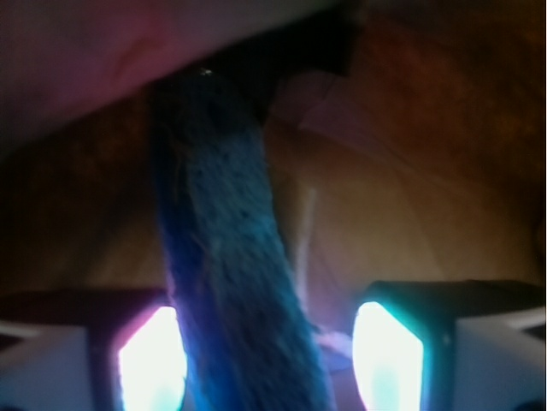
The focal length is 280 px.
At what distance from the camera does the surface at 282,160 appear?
It's roughly 7.9 cm from the lens.

